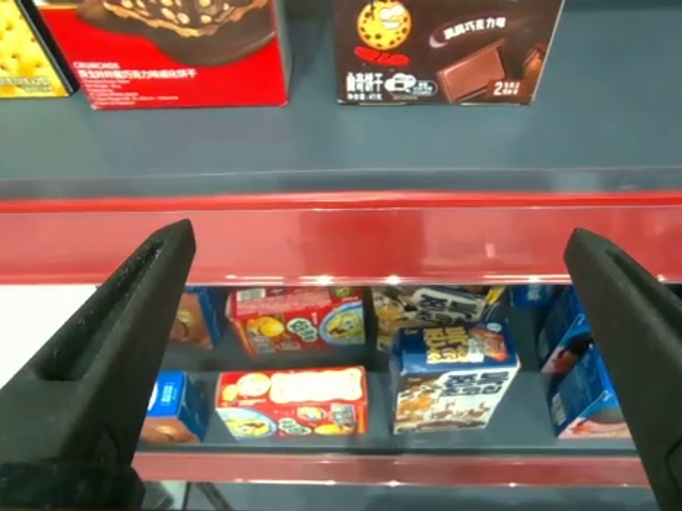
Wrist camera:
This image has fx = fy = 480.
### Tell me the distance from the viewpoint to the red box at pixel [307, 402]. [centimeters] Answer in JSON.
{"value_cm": 48.1}

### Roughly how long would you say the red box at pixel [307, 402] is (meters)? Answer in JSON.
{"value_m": 0.151}

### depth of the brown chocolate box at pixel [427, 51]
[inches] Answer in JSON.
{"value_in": 8.1}

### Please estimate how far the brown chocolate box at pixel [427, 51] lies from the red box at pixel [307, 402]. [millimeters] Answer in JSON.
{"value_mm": 365}

